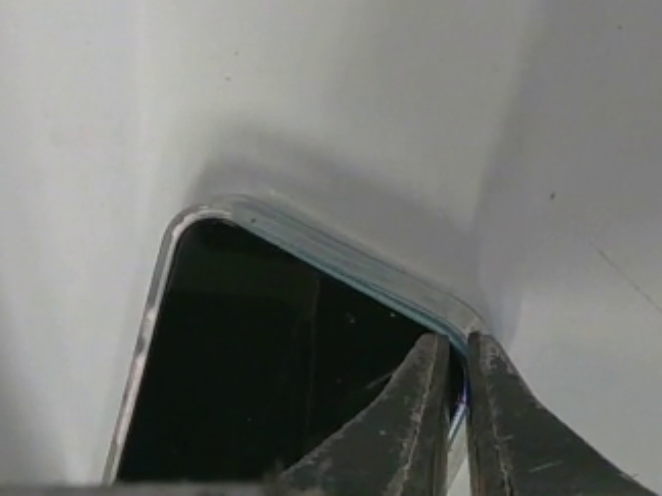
The spot at x=92, y=427 or the screen near x=248, y=362, farther from camera? Reply in plain English.

From the camera's viewpoint, the farther of the spot at x=92, y=427 and the screen near x=248, y=362 is the spot at x=92, y=427.

Find the distance between the spot at x=121, y=68 and the screen near x=248, y=362. Reply in plain English.

The segment joining the spot at x=121, y=68 and the screen near x=248, y=362 has a length of 2.9 in.

Would you say the spot at x=309, y=482 lies more than 6.7 in from where the camera is? True or false?

False.

Tell me which of the spot at x=80, y=390 and the spot at x=121, y=68 sits nearer to the lens. Reply in plain English.

Of the two, the spot at x=80, y=390 and the spot at x=121, y=68, the one nearest the camera is the spot at x=121, y=68.

Which of these two is further from the camera: the spot at x=92, y=337, the spot at x=497, y=417? Reply in plain English.

Between the spot at x=92, y=337 and the spot at x=497, y=417, the more distant from the lens is the spot at x=92, y=337.

Along the viewing direction, how far away is the spot at x=656, y=427? Reply in plain English.

The z-distance from the camera to the spot at x=656, y=427 is 5.8 in.

